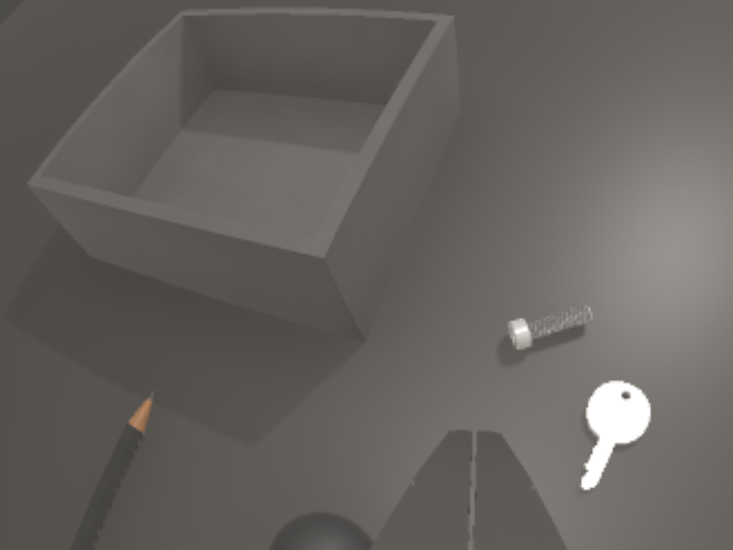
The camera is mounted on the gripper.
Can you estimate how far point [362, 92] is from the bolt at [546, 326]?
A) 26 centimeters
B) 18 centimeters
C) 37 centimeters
B) 18 centimeters
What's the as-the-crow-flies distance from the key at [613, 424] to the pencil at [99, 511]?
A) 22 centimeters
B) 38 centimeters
A) 22 centimeters
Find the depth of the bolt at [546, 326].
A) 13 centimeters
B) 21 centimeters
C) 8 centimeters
B) 21 centimeters
